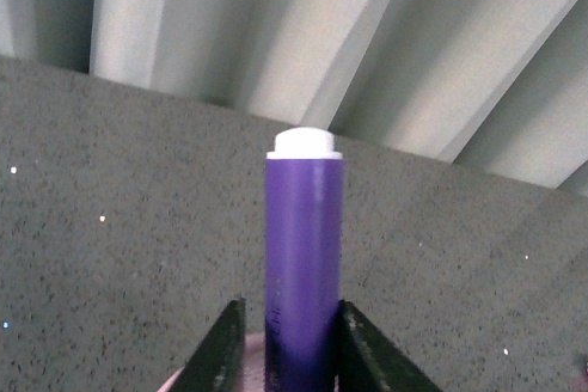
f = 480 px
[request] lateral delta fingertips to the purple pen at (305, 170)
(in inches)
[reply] right 0.1 in
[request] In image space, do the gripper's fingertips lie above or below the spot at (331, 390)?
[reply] above
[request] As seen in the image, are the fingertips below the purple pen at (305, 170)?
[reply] yes
